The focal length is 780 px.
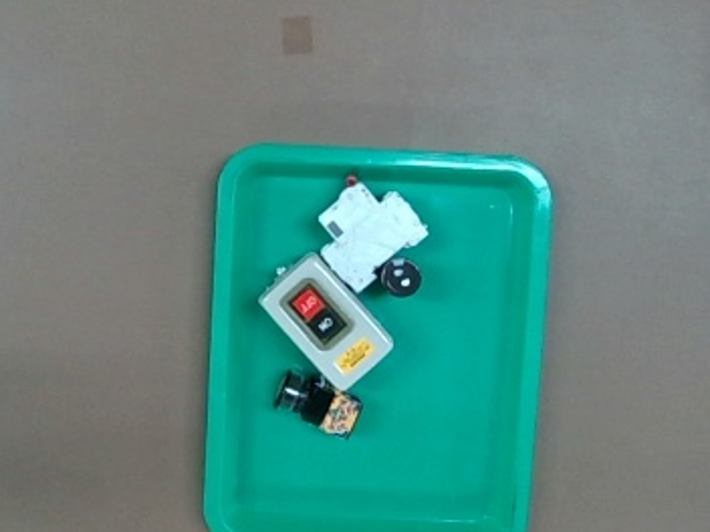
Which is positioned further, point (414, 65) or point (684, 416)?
point (684, 416)

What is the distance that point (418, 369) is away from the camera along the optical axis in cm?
65.7

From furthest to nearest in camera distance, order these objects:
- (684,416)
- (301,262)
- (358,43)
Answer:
1. (684,416)
2. (358,43)
3. (301,262)

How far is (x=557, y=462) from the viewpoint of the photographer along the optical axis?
676mm

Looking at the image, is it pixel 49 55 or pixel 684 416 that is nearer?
pixel 49 55

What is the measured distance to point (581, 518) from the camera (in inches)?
26.84

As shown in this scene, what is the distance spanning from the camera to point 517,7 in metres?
0.644

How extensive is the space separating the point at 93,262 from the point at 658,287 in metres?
0.466

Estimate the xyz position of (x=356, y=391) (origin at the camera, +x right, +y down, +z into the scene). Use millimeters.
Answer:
(-1, 105, 653)

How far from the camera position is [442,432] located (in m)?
0.662

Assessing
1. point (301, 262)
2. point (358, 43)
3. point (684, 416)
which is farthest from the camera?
point (684, 416)

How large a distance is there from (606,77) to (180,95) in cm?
34.4

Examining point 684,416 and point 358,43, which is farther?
point 684,416

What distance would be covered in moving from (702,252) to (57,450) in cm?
56.1

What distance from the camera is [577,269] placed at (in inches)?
26.20

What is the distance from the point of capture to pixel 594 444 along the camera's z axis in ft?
2.224

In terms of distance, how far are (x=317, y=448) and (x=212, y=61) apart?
1.084 feet

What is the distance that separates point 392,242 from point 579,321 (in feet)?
0.581

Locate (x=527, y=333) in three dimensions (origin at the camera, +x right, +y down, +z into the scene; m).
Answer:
(0.134, 0.054, 0.638)

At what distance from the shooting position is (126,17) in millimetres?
615

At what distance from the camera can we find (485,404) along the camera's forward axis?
664mm

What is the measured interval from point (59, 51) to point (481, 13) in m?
0.342

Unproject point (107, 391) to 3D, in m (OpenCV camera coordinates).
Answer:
(-0.207, 0.106, 0.636)
